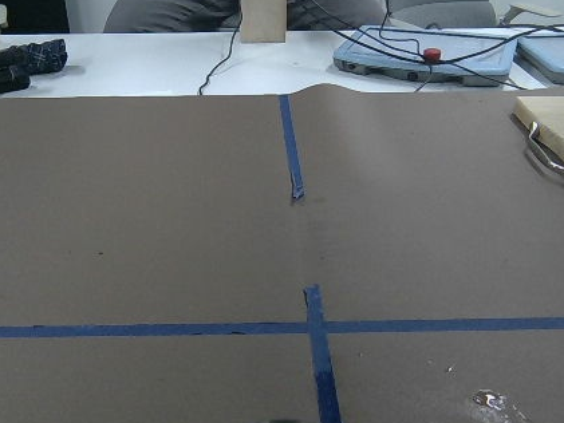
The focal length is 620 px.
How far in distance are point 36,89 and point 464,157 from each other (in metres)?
0.759

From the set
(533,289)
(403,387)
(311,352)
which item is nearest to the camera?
(403,387)

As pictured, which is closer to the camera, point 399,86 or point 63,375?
point 63,375

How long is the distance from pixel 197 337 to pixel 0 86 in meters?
0.807

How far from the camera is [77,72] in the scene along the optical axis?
111.3 cm

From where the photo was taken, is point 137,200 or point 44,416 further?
point 137,200

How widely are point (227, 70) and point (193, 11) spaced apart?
416mm

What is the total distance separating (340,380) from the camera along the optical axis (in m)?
0.332

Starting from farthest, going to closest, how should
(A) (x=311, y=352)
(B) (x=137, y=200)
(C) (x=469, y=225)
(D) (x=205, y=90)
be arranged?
(D) (x=205, y=90) > (B) (x=137, y=200) > (C) (x=469, y=225) > (A) (x=311, y=352)

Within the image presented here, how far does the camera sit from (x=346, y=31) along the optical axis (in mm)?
1323

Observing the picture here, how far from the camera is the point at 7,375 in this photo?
0.330m

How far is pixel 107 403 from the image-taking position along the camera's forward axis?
1.032ft

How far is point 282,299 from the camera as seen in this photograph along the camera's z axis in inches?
15.41

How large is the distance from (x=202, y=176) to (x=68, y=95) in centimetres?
57.5

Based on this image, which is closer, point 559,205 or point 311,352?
point 311,352

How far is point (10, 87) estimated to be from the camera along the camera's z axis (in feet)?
3.311

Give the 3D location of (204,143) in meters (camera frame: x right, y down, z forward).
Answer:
(-0.075, -0.065, 0.595)

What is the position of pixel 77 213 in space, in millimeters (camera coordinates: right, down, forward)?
(-160, 2, 481)

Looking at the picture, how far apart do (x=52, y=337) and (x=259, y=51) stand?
3.146 ft

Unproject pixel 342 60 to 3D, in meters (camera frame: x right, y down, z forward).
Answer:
(0.106, -0.266, 1.109)

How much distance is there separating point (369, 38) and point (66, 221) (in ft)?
2.832

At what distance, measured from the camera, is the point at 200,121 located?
2.116ft

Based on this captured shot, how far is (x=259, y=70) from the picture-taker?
1129mm
